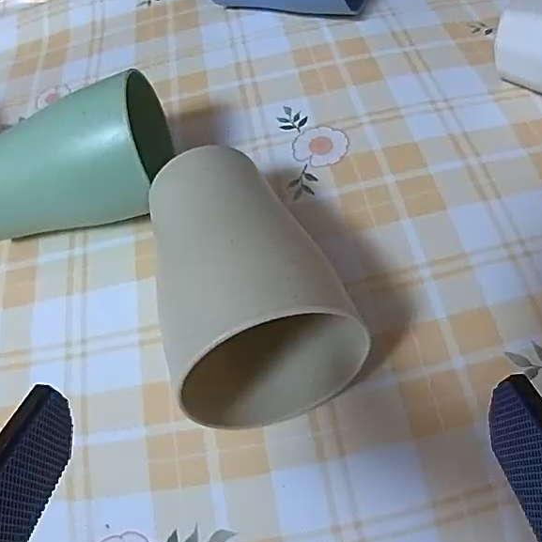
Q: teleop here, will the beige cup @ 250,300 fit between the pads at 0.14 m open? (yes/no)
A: yes
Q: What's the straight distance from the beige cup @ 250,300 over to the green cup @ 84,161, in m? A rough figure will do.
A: 0.12
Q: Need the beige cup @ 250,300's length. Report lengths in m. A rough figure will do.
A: 0.12
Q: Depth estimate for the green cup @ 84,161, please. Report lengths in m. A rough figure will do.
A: 0.25
